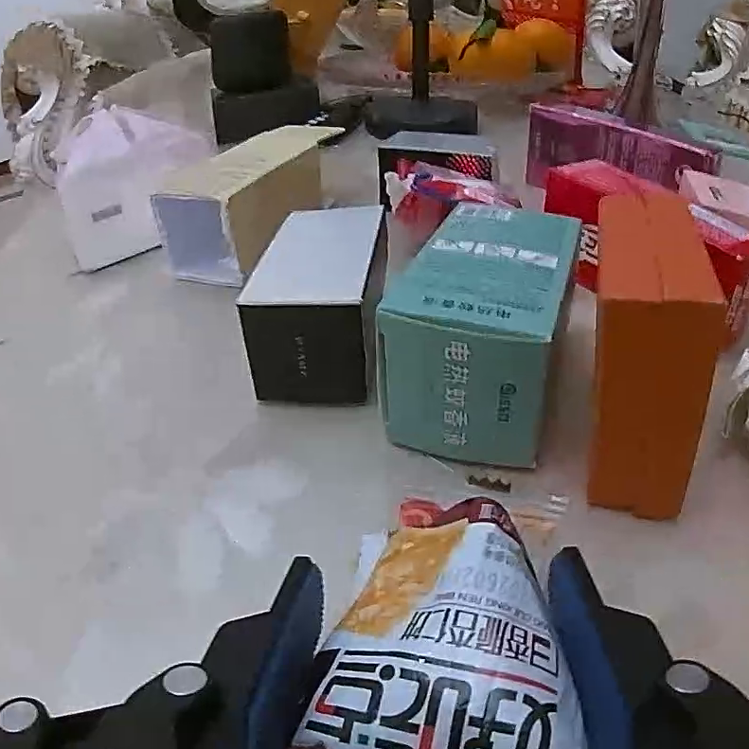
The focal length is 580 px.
### If the orange box seen at 653,376 were shoved to the left across the picture, would it head toward the middle or the edge?
the middle

### Dragging the orange box seen at 653,376 to the left in the image: away from the centre or toward the centre?
toward the centre

